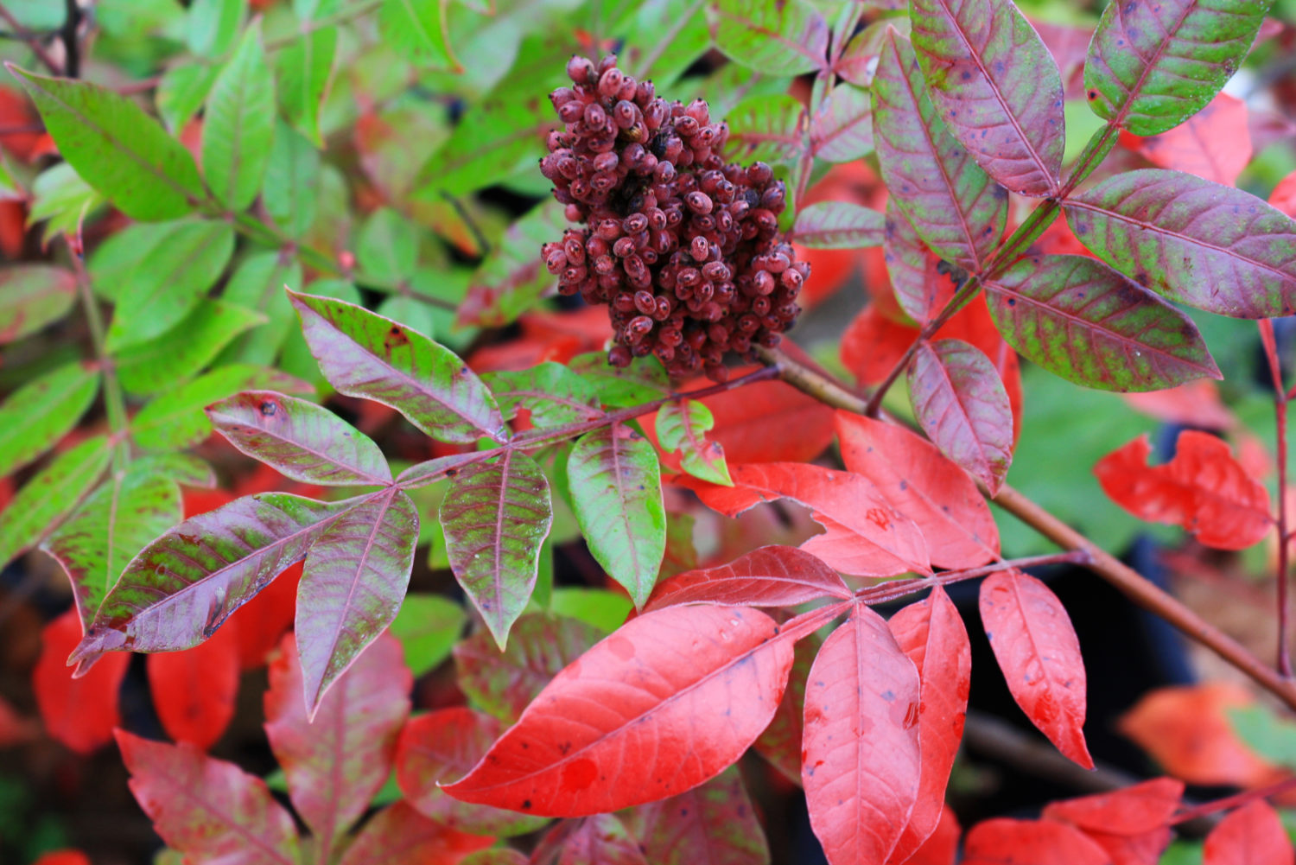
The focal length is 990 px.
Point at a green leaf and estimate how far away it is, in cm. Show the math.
Location: (1096, 326)
Edges: (985, 284), (1218, 372)
Apparent size = sqrt((1218 - 985)^2 + (372 - 284)^2) = 249 px
True size ≈ 4.5 cm
Distance from the camera = focal length * true size / apparent size = 990 * 4.5 / 249 = 17.9 cm
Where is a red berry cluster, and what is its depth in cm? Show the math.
Location: (665, 225)
Edges: (569, 64), (746, 352)
Apparent size = sqrt((746 - 569)^2 + (352 - 64)^2) = 338 px
True size ≈ 6.3 cm
Distance from the camera = focal length * true size / apparent size = 990 * 6.3 / 338 = 18.5 cm
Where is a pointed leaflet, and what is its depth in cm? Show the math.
Location: (640, 716)
Edges: (464, 799), (790, 641)
Apparent size = sqrt((790 - 464)^2 + (799 - 641)^2) = 362 px
True size ≈ 5.9 cm
Distance from the camera = focal length * true size / apparent size = 990 * 5.9 / 362 = 16.1 cm
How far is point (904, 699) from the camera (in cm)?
17.0
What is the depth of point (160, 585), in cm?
16.4
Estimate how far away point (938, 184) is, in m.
0.19
